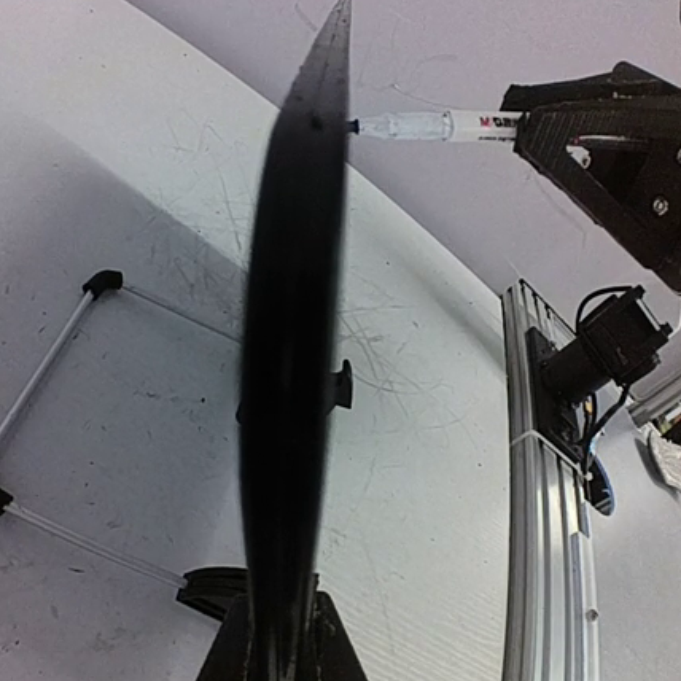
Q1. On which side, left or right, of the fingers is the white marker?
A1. right

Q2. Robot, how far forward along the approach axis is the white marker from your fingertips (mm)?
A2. 108

